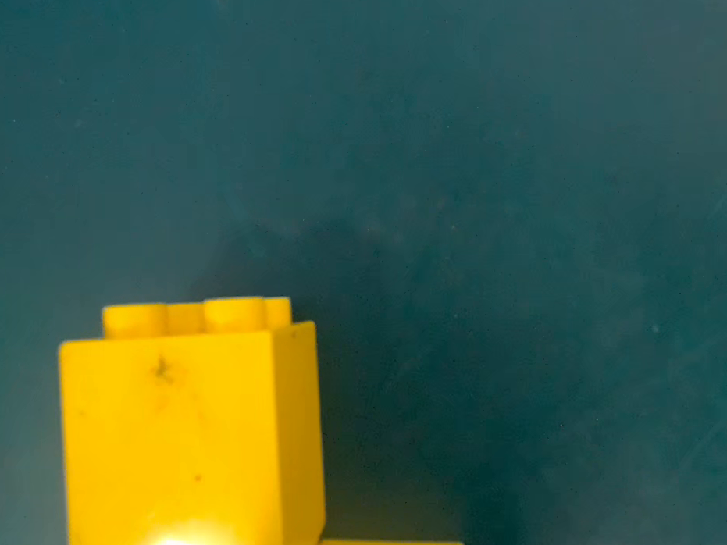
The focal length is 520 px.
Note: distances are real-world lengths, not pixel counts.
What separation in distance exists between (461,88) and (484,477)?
7.1 centimetres

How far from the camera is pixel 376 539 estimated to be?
103 millimetres

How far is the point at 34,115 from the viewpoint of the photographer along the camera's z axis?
0.113m

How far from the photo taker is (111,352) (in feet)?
0.262

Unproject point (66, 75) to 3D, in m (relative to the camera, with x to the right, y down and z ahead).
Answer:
(-0.061, -0.038, 0.113)

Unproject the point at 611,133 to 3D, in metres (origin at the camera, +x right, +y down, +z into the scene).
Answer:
(0.049, -0.025, 0.100)

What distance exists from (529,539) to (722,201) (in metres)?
0.072

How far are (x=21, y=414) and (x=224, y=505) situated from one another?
0.200ft

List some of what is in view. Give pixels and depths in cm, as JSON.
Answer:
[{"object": "dark green mat", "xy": [628, 94], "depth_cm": 10.0}, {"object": "taller yellow brick", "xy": [181, 466], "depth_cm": 7.8}]

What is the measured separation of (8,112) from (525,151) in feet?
0.348

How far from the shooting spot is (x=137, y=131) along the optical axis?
0.363 feet

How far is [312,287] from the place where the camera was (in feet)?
0.347

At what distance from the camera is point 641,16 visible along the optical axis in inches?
3.93

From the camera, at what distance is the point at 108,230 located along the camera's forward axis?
0.111 meters

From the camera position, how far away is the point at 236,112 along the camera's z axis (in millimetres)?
109
